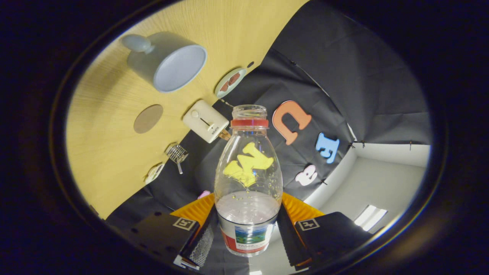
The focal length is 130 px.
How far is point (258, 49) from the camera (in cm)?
39.1
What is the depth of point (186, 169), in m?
0.816
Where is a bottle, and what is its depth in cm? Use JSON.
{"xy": [248, 184], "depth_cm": 8.4}
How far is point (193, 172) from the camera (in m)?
0.832
